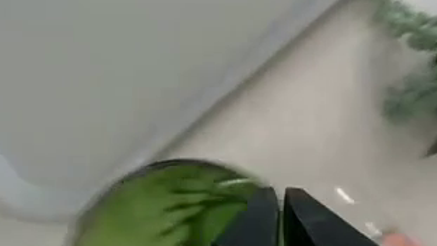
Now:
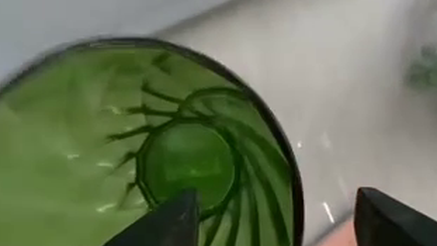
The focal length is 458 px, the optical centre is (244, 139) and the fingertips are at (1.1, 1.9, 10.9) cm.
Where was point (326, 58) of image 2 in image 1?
[316, 119]
